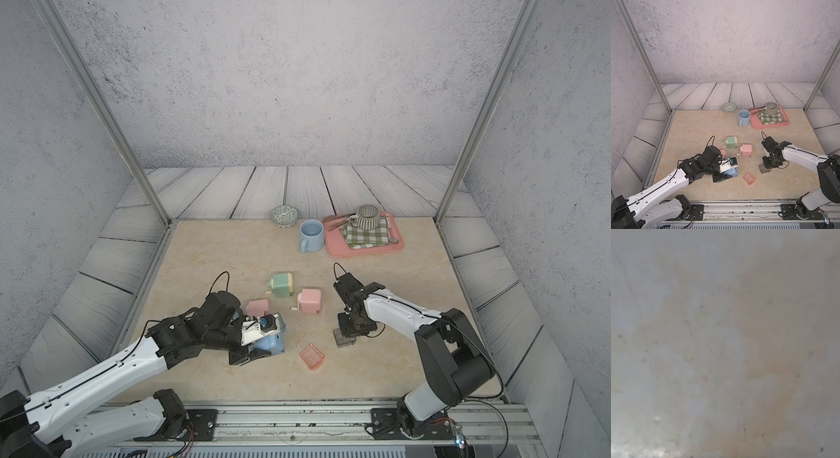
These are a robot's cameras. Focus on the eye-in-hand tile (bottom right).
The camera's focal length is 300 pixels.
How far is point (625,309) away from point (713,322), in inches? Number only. 1.0
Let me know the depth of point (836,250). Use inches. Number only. 3.4
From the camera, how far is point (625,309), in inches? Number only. 3.7
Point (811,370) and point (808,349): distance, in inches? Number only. 0.2
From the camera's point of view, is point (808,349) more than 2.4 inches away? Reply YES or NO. YES
